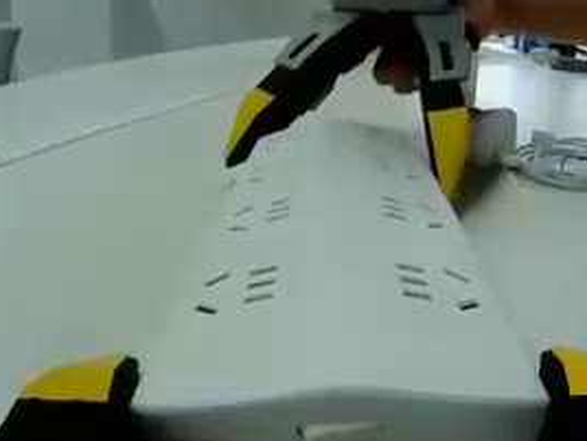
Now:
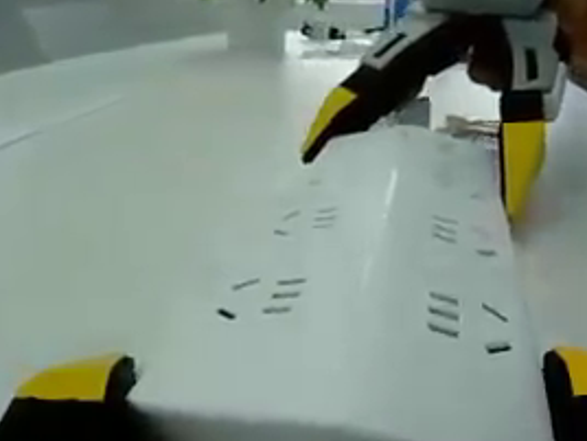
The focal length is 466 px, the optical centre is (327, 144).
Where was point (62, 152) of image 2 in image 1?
[151, 140]
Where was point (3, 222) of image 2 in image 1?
[70, 204]
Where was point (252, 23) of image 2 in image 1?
hidden
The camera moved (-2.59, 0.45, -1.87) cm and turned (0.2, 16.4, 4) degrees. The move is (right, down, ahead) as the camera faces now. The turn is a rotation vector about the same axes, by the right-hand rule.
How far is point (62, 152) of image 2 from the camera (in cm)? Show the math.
Same point in image 1: (151, 140)
Lens distortion: too large to triangulate
Depth by eye ≈ 29.7 cm
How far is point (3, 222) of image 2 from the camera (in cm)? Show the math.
Same point in image 1: (70, 204)
Lens distortion: too large to triangulate
Depth by eye ≈ 18.8 cm
